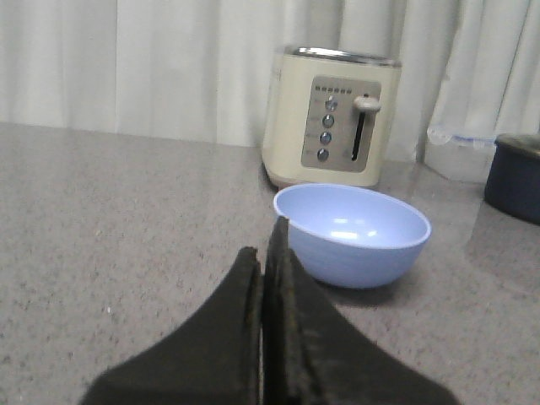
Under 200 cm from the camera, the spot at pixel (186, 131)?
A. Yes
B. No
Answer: A.
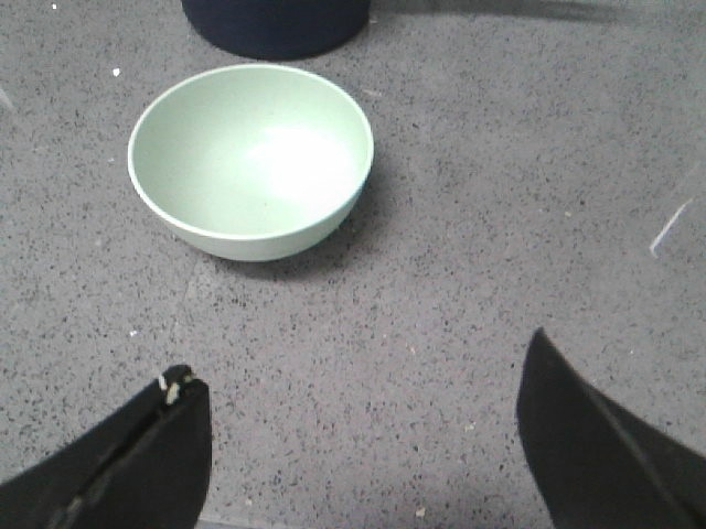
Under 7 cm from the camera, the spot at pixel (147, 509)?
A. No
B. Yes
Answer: A.
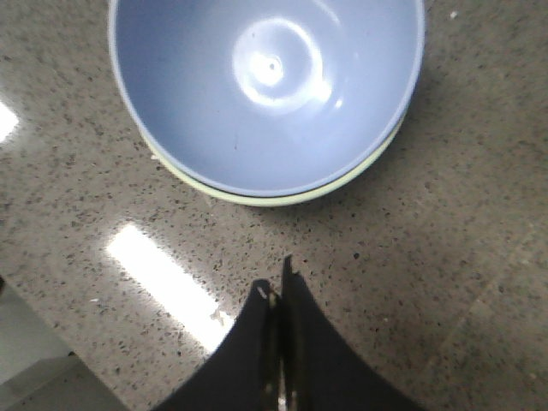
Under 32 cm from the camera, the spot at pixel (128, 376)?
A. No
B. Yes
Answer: B.
